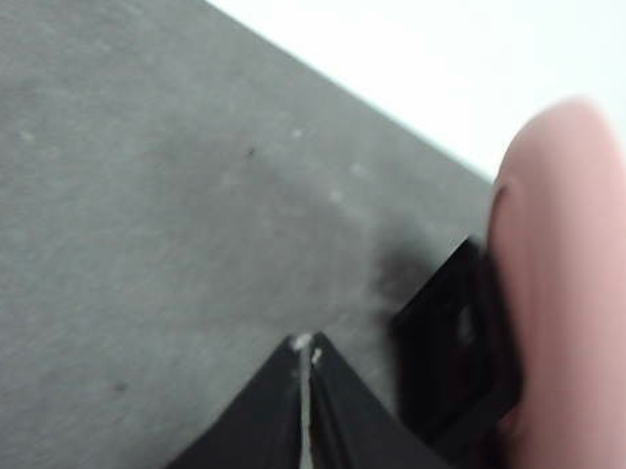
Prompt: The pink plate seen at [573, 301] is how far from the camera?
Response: Roughly 22.8 cm

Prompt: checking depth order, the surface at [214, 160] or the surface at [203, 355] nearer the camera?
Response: The surface at [203, 355]

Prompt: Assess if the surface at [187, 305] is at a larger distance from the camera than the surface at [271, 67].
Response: No

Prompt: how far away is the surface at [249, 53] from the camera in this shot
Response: Roughly 63.2 cm

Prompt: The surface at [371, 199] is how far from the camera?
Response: Roughly 52.3 cm

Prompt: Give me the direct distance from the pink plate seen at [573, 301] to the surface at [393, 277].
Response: Roughly 21.8 cm

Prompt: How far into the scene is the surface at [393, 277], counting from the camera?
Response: Roughly 44.3 cm

